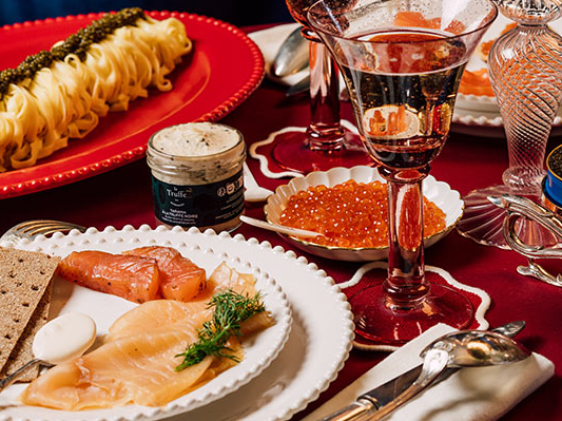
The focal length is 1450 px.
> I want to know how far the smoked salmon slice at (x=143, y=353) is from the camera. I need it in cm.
73.3 cm
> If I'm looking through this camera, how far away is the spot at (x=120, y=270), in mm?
800 mm
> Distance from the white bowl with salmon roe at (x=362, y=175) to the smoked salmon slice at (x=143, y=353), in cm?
27.6 cm
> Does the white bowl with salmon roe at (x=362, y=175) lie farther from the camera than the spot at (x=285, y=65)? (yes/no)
no
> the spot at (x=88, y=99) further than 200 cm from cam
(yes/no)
no
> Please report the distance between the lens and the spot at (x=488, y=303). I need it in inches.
32.9 in
